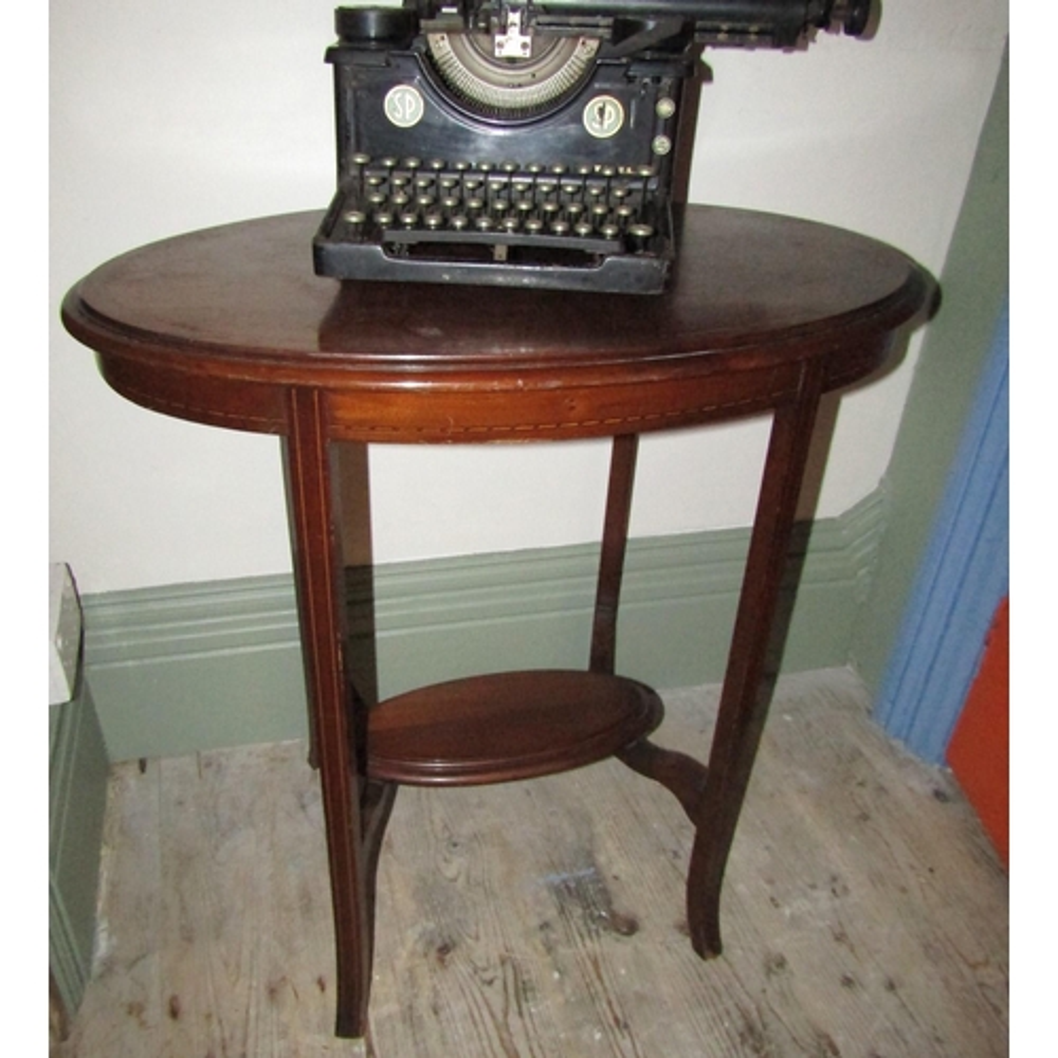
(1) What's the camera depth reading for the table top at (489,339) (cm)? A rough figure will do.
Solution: around 108 cm
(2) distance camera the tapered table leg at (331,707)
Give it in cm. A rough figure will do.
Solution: around 122 cm
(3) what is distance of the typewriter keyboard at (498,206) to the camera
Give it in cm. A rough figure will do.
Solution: around 117 cm
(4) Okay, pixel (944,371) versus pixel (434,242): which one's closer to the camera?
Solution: pixel (434,242)
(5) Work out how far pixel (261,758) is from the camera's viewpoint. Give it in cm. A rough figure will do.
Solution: around 176 cm
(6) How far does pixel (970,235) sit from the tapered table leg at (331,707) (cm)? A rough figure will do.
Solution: around 90 cm
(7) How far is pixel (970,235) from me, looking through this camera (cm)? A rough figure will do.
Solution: around 163 cm
